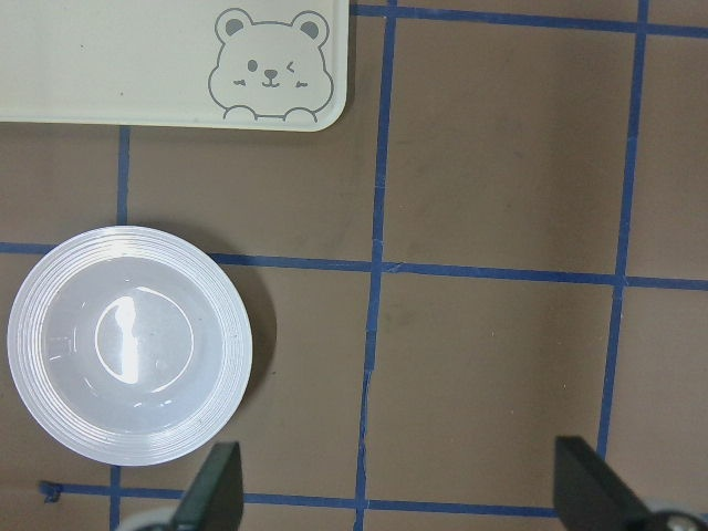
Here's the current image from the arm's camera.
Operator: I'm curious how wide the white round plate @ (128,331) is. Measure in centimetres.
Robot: 22 cm
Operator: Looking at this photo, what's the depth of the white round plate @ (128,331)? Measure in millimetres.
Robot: 493 mm
